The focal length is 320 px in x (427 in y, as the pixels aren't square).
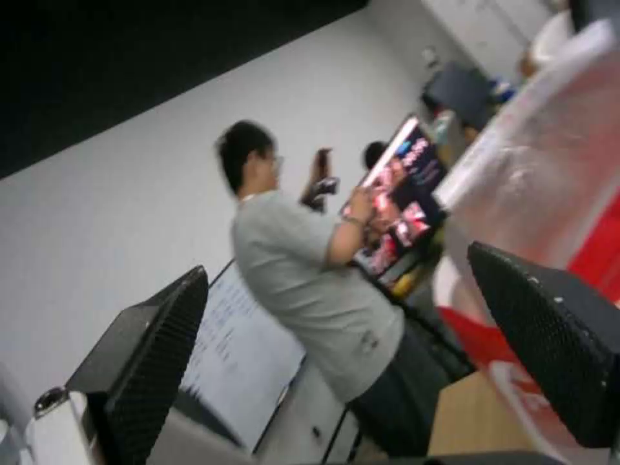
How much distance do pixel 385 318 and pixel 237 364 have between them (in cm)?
172.2

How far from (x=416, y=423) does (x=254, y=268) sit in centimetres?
61.7

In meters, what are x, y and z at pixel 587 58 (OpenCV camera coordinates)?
(0.343, -0.165, 0.384)

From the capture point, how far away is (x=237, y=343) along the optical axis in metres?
2.452

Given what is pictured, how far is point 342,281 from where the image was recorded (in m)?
1.005

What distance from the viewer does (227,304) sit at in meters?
2.562

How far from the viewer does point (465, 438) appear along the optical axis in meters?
0.625

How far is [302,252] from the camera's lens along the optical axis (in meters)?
0.971

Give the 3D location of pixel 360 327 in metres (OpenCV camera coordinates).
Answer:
(0.155, 0.215, 0.979)

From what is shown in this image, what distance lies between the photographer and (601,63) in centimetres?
37.7

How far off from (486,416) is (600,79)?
1.554ft

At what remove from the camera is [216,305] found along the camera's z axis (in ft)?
8.352

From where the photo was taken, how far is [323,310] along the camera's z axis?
976 mm

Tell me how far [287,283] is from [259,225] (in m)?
0.163

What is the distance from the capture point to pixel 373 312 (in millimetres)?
1006

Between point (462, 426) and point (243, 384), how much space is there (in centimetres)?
198.5

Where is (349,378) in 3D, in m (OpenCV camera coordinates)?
(0.121, 0.335, 0.981)
